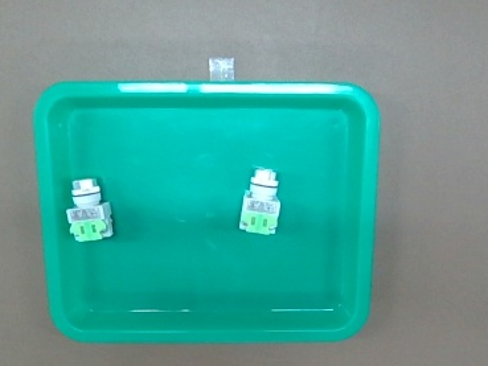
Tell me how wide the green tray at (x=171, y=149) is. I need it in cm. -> about 33.0 cm
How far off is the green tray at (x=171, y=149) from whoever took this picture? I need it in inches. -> about 20.6 in
